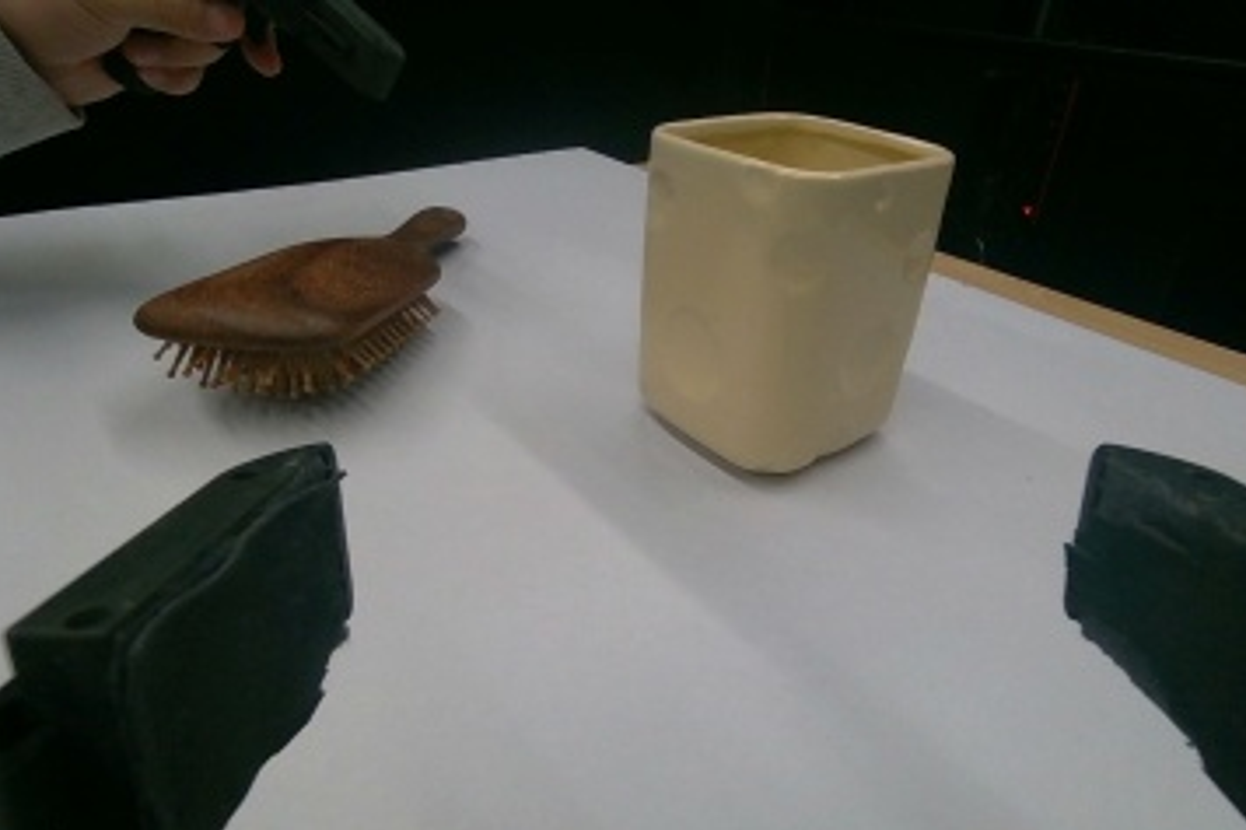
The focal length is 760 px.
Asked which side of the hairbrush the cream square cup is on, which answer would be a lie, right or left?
left

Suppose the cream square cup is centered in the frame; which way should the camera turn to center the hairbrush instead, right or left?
left

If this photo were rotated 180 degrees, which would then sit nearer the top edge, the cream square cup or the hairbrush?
the hairbrush

